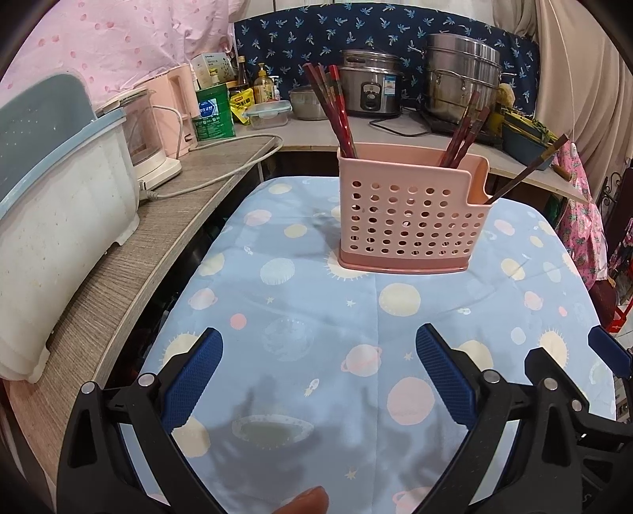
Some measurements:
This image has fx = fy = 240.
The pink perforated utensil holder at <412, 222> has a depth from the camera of 25.0 centimetres.
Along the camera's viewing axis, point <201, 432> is 17.1 centimetres out.
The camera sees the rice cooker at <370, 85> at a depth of 65.7 centimetres.
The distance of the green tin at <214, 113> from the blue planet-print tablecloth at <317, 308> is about 61.6 centimetres.
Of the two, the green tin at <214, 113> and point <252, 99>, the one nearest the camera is the green tin at <214, 113>.
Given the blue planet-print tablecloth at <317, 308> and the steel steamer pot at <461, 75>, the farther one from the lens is the steel steamer pot.
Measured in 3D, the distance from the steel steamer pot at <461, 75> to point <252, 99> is 75.5 centimetres.
